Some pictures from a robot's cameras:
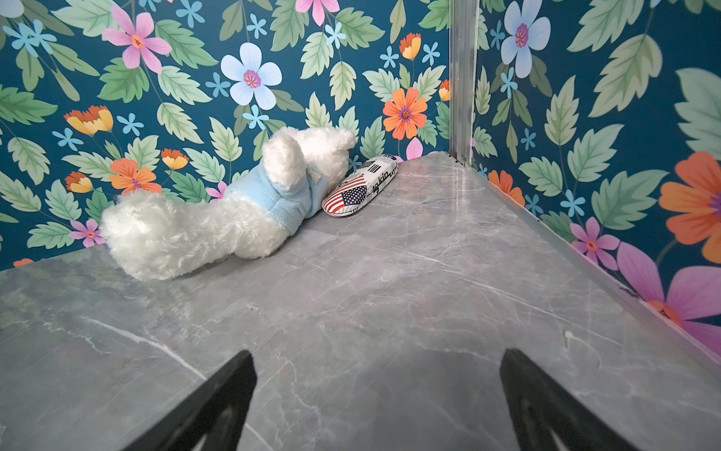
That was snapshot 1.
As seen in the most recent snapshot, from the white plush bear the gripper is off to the right.
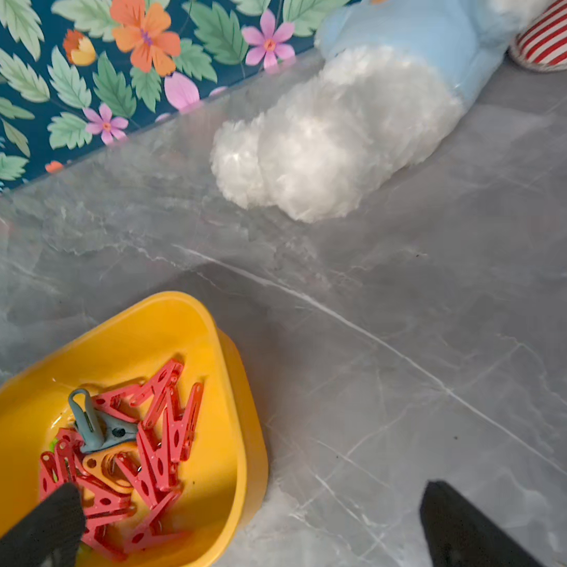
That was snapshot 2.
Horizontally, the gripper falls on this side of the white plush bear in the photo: left
